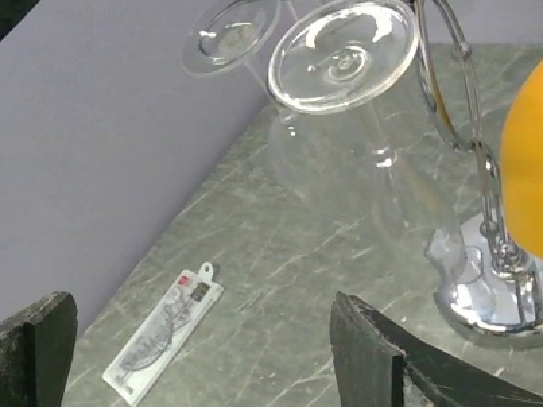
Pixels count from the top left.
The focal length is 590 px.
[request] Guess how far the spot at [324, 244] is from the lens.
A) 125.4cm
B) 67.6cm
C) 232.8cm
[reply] B
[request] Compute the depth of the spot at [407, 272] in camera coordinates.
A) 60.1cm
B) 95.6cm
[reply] A
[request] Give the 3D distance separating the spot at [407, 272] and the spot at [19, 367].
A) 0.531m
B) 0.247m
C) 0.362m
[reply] A
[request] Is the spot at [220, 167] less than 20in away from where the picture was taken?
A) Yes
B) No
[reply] B
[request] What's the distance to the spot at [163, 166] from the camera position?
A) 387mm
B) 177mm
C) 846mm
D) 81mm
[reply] C
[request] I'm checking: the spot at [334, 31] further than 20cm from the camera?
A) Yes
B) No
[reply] A
